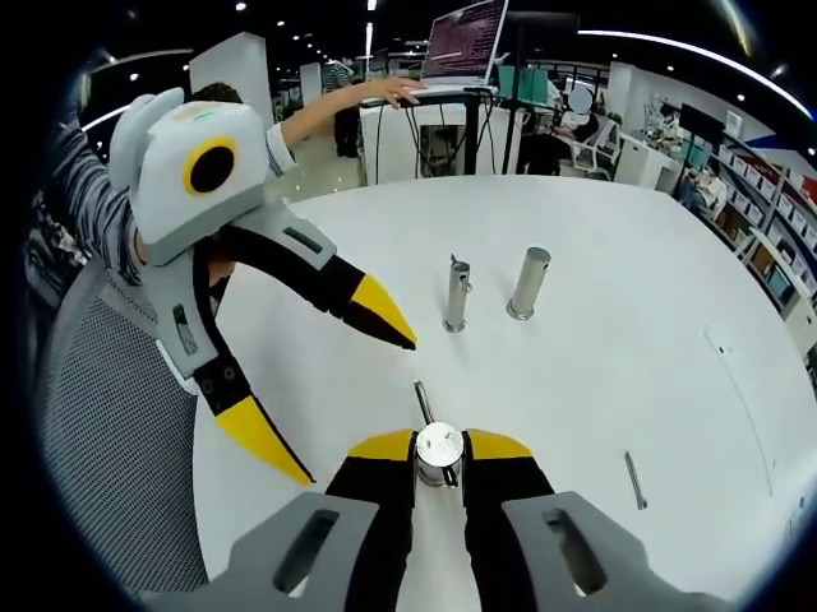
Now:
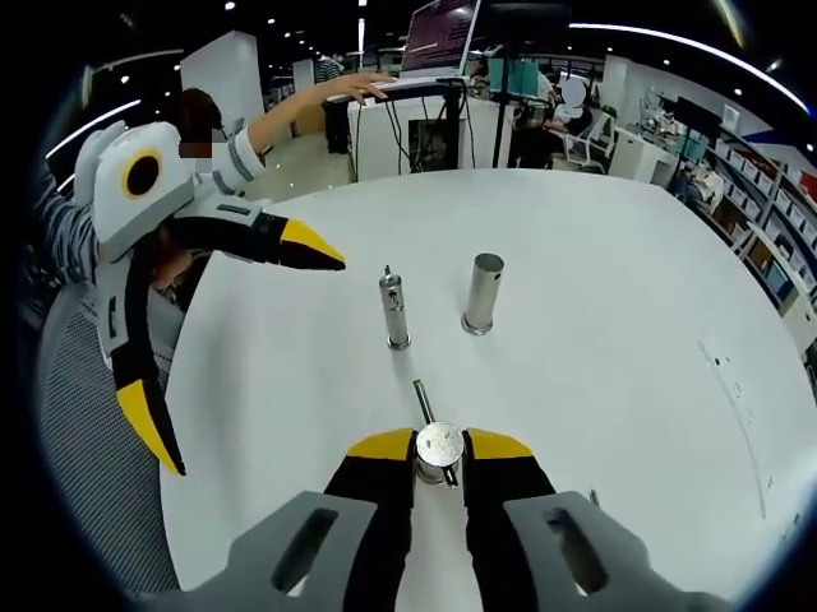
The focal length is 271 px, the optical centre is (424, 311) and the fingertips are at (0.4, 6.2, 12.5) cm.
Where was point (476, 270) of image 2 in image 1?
[527, 261]
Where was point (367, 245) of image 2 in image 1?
[391, 245]
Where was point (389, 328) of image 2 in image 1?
[447, 311]
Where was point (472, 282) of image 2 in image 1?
[522, 271]
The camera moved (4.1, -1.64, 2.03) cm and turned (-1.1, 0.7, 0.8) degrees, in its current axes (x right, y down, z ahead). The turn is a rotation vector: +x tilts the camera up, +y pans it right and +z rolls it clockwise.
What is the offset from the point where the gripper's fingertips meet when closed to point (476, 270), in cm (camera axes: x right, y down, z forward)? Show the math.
Same point in image 1: (527, 261)
Lens distortion: too large to triangulate
Depth by eye ≈ 17.2 cm
Right of the camera = (x - centre x) · depth / focal length = (476 - 424) · 17.2 / 271 = 3.3 cm
Down from the camera = (y - centre y) · depth / focal length = (270 - 311) · 17.2 / 271 = -2.6 cm
Offset = (right, down, depth) - fingertips = (3.3, -2.6, 17.2) - (0.4, 6.2, 12.5) = (2.9, -8.8, 4.7) cm
Is that point where the fingertips would close? no
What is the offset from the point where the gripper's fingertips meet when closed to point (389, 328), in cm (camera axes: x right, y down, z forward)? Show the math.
Same point in image 1: (447, 311)
Lens distortion: small
With the camera's turn undone = (447, 311) rotated by (1.1, -0.7, -0.8) degrees = (444, 306)
Shift in x = 444 - 389 = 55 px
Pixels from centre = 444 - 424 = 20 px
Depth = (focal length · move right - pixels from centre · move ahead) / shift = (271 · 4.1 - 20 · 2.03) / 55 = (1111.1 - 40.6) / 55 = 1070.5 / 55 = 19.5 cm
Right of the camera = (x - centre x) · depth / focal length = (389 - 424) · 19.5 / 271 = -2.5 cm
Down from the camera = (y - centre y) · depth / focal length = (328 - 311) · 19.5 / 271 = 1.2 cm
Offset = (right, down, depth) - fingertips = (-2.5, 1.2, 19.5) - (0.4, 6.2, 12.5) = (-2.9, -5.0, 7.0) cm
Is that point where the fingertips would close? no
